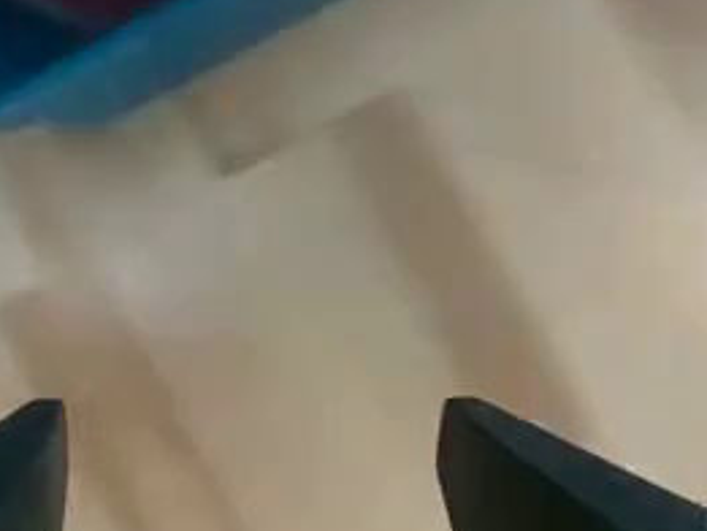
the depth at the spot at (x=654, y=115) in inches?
8 inches.
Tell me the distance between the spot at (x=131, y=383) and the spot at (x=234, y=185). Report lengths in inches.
The distance is about 2 inches.
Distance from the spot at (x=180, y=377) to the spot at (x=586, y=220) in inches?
My estimate is 4 inches.
